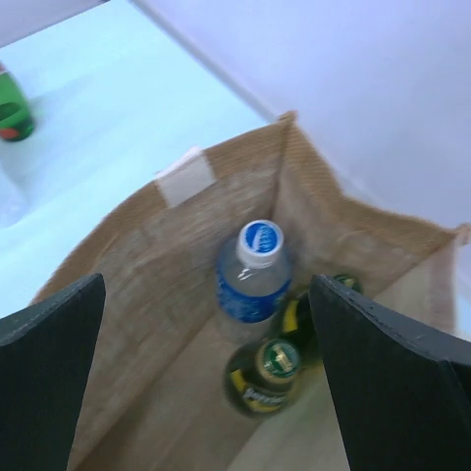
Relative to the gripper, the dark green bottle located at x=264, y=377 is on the right.
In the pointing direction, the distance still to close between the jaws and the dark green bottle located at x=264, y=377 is 0.9 cm.
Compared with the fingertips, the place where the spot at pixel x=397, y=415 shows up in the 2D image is lower.
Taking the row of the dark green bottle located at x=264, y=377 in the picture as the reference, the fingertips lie above it.
